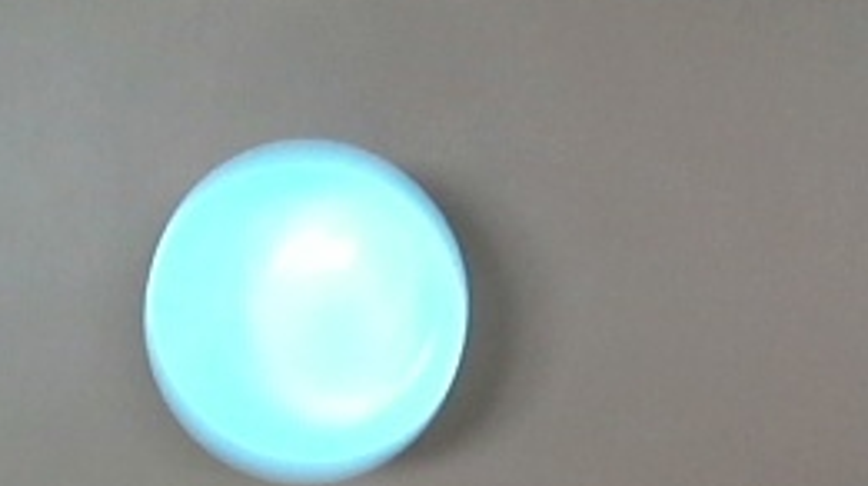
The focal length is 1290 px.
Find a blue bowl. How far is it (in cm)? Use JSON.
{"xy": [310, 314], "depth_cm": 51.0}
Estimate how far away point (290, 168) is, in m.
0.481
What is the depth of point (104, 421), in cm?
52.6
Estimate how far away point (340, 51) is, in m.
0.507
